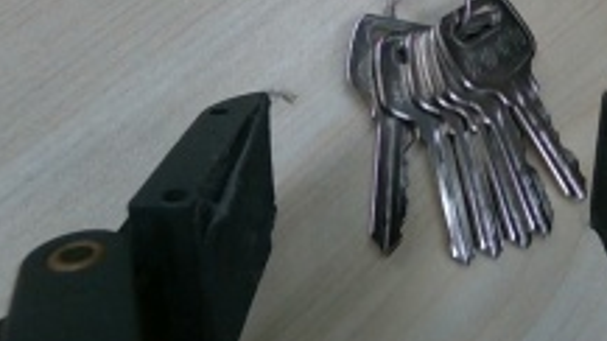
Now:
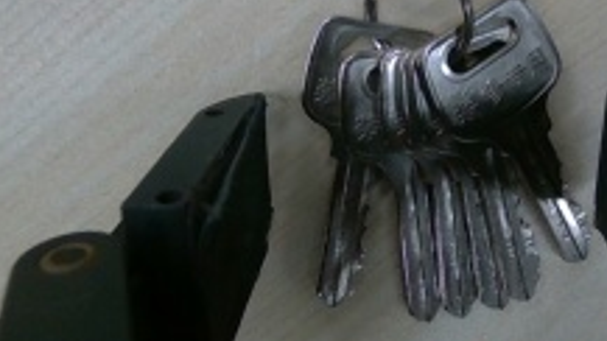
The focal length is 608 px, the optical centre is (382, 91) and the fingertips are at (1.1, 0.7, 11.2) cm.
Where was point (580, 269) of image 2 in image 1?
[581, 212]
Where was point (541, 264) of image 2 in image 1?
[550, 203]
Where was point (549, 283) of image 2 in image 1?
[562, 222]
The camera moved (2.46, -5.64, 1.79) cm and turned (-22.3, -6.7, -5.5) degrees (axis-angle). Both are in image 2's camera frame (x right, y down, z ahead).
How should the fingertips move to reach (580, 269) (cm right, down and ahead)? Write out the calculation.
Match in image 1: (581, 212)
Lens distortion: small
With the camera's turn undone = (581, 212) rotated by (22.3, 6.7, 5.5) degrees = (661, -4)
Shift in y = -4 − 269 = -273 px
Pixels from centre = -4 − 91 = -95 px
Depth = (focal length × move down − pixels from centre × move ahead) ÷ shift = (608 × (-5.64) − (-95) × 1.79) ÷ (-273) = (-3429.12 − (-170.05)) ÷ (-273) = -3259.07 ÷ (-273) = 11.9 cm
Right of the camera = (x − centre x) × depth ÷ focal length = (580 − 382) × 11.9 ÷ 608 = 3.9 cm
Down from the camera = (y − centre y) × depth ÷ focal length = (269 − 91) × 11.9 ÷ 608 = 3.5 cm
Offset = (right, down, depth) − fingertips = (3.9, 3.5, 11.9) − (1.1, 0.7, 11.2) = (2.8, 2.8, 0.7) cm
Between the fingers? no
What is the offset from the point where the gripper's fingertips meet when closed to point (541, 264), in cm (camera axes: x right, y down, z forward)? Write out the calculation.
Match in image 1: (550, 203)
Lens distortion: small
With the camera's turn undone = (550, 203) rotated by (22.3, 6.7, 5.5) degrees = (630, -17)
Shift in y = -17 − 264 = -281 px
Pixels from centre = -17 − 91 = -108 px
Depth = (focal length × move down − pixels from centre × move ahead) ÷ shift = (608 × (-5.64) − (-108) × 1.79) ÷ (-281) = (-3429.12 − (-193.32)) ÷ (-281) = -3235.8 ÷ (-281) = 11.5 cm
Right of the camera = (x − centre x) × depth ÷ focal length = (541 − 382) × 11.5 ÷ 608 = 3.0 cm
Down from the camera = (y − centre y) × depth ÷ focal length = (264 − 91) × 11.5 ÷ 608 = 3.3 cm
Offset = (right, down, depth) − fingertips = (3.0, 3.3, 11.5) − (1.1, 0.7, 11.2) = (1.9, 2.6, 0.3) cm
Between the fingers? no
